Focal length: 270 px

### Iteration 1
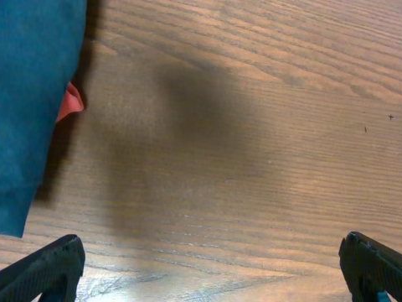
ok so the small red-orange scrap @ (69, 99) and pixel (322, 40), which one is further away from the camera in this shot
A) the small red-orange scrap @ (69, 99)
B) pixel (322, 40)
B)
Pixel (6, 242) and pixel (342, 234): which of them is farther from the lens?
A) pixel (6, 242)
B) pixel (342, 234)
B)
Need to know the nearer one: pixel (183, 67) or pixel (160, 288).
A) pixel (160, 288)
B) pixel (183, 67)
A)

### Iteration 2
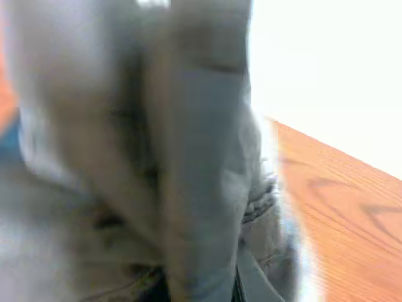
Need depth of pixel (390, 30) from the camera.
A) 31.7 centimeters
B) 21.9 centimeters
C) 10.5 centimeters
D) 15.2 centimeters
A)
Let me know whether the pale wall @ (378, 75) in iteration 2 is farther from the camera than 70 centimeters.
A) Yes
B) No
B)
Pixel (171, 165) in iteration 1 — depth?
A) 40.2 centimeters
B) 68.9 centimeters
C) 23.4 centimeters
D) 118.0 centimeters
C)
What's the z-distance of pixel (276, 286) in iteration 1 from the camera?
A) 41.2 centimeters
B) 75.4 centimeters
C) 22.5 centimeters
C)
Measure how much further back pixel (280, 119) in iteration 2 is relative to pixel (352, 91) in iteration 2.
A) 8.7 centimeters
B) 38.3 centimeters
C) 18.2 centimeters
A)
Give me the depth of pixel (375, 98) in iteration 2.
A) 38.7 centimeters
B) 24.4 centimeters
A)
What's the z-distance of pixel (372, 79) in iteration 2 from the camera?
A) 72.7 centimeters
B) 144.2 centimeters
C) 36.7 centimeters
C)
